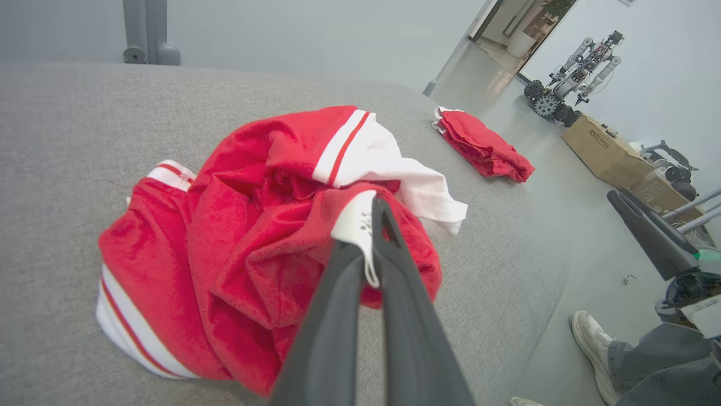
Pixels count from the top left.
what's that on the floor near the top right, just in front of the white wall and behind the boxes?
it's a wheeled robot with mechanical arms.
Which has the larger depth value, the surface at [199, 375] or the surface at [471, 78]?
surface at [471, 78]
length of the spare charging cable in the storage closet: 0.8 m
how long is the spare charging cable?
the spare charging cable is 0.8 m long.
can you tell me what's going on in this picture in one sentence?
a gripper is holding part of a crumpled red and white cloth on a grey surface, with another folded red cloth further back and some boxes and robot equipment on the floor to the right.
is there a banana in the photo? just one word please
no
